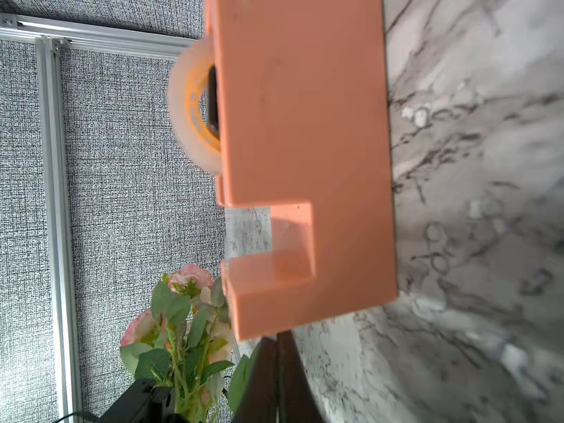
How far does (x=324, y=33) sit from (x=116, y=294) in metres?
0.75

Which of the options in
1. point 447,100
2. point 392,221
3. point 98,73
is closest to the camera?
point 447,100

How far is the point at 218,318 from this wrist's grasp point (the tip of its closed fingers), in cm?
24.3

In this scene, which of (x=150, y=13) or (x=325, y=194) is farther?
(x=150, y=13)

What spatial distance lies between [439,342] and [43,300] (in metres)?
0.82

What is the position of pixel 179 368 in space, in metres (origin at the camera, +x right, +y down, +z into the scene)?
(-0.110, 0.157, 0.256)

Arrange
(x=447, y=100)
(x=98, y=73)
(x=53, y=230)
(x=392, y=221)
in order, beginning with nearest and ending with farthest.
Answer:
(x=447, y=100) → (x=392, y=221) → (x=53, y=230) → (x=98, y=73)

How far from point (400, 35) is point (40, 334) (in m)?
0.87

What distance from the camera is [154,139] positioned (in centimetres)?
66.0

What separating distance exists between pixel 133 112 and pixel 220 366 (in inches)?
25.94

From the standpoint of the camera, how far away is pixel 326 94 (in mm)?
74

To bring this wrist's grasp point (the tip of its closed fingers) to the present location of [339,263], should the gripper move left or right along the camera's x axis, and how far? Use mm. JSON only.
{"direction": "right", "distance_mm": 19}

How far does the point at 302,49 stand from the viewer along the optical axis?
72 millimetres

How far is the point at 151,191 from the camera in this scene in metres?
0.65

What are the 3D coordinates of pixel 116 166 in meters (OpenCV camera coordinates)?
(-0.446, -0.112, 0.627)

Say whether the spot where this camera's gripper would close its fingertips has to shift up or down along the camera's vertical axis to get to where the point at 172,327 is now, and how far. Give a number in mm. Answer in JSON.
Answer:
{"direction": "down", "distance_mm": 81}

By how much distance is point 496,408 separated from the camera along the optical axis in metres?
0.06

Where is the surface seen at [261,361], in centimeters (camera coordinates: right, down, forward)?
(-0.6, 4.3, 7.4)

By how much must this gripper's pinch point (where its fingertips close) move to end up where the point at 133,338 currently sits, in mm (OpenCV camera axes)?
(-185, 98, 198)

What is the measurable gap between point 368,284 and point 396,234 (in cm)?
1.9

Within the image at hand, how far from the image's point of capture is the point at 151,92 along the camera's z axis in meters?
0.66

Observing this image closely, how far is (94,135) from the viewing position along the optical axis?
0.61 m

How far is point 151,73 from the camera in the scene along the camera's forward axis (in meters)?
0.66

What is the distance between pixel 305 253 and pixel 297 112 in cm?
4.2

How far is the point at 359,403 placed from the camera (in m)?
0.11

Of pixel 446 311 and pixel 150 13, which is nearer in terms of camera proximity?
pixel 446 311

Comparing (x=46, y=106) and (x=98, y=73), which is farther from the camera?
(x=98, y=73)
